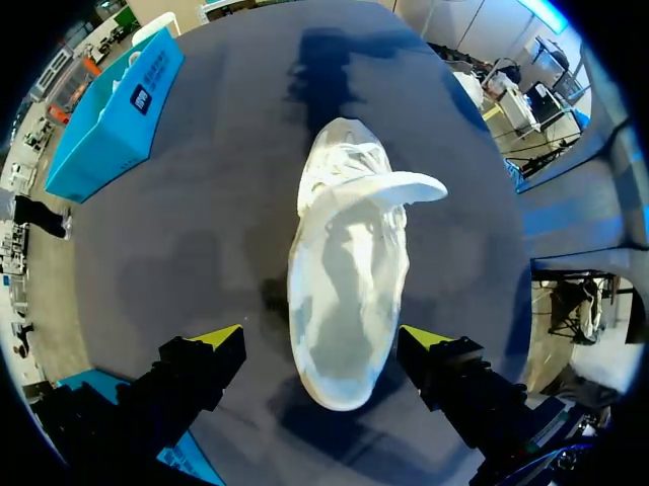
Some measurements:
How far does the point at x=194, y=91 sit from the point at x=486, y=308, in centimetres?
64.0

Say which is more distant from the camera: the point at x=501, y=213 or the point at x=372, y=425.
point at x=501, y=213

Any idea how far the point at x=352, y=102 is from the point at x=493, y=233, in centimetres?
29.7

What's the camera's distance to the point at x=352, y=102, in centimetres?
27.5

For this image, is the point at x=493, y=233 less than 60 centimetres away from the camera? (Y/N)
Y

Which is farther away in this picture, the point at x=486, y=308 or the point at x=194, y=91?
point at x=194, y=91

